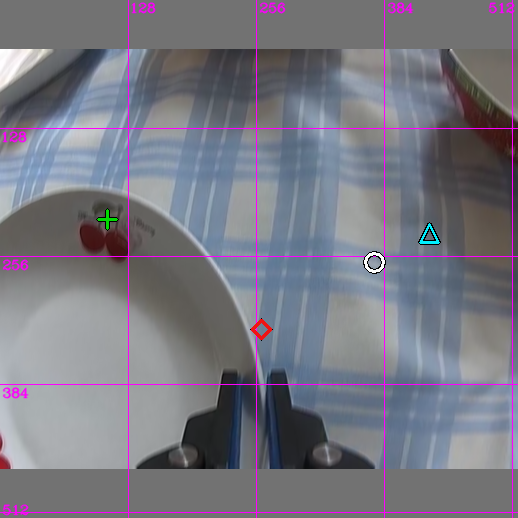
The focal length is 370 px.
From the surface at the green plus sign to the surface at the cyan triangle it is 13.9cm.
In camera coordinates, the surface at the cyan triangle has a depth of 14.6cm.
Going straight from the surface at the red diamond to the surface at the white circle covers 5.3cm.
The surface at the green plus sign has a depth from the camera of 15.5cm.
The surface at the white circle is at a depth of 14.5cm.
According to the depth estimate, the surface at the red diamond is 14.5cm from the camera.
